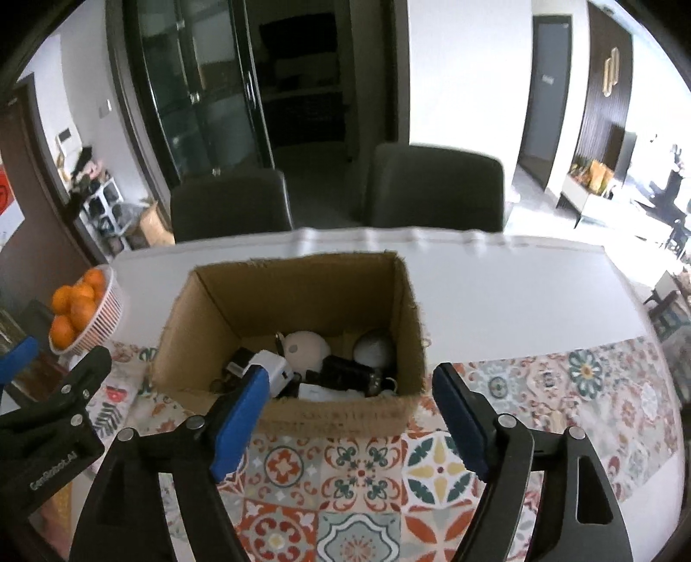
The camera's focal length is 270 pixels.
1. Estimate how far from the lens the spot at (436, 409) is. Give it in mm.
298 mm
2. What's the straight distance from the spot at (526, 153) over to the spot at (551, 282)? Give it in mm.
3458 mm
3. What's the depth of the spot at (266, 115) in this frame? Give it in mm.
2432 mm
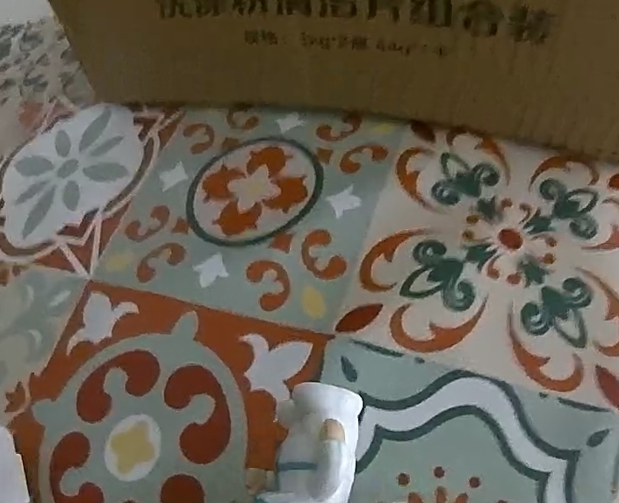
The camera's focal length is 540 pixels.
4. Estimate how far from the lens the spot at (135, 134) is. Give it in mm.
230 mm
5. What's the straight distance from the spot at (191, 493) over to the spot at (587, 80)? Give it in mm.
178 mm
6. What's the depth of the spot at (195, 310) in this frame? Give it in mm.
172 mm
